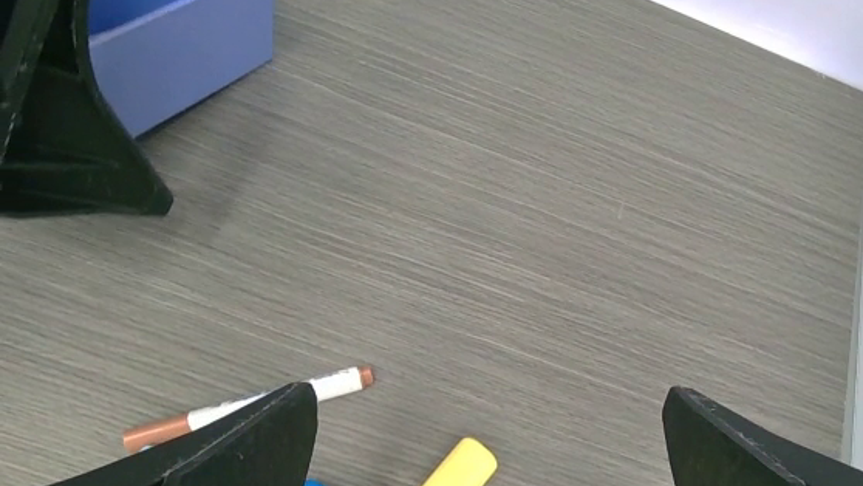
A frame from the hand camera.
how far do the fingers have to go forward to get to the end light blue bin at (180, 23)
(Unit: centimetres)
23.9 centimetres

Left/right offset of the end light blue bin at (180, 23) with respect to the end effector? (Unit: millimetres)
164 millimetres to the left

